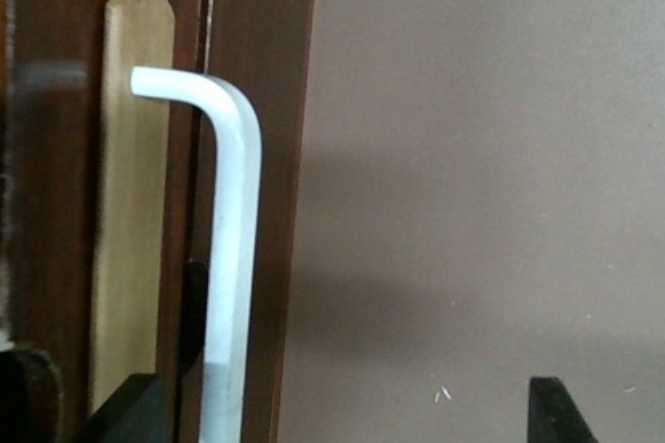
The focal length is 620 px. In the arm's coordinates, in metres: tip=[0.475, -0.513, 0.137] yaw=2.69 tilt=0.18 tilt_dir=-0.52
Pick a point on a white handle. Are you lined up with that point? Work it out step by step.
White handle: pixel (228, 108)
Spot straight below the gripper: (416, 279)
Offset right in the image ≈ -0.025 m
Offset up in the image ≈ 0.079 m
Image right, in the arm's axes = (cos(yaw), sin(yaw)) = (cos(2.69), sin(2.69)) = (-0.900, 0.436)
Image up, in the arm's axes = (-sin(yaw), cos(yaw)) = (-0.436, -0.900)
Move = offset right · image right + offset up · image up = -0.025 · (-0.900, 0.436) + 0.079 · (-0.436, -0.900) = (-0.012, -0.082) m
New position = tip + move = (0.475, -0.513) + (-0.012, -0.082) = (0.463, -0.595) m
Length of the move = √((-0.012)² + (-0.082)²) = 0.083 m
Lined up (within 0.02 m)? 0.083 ≥ 0.02, so no
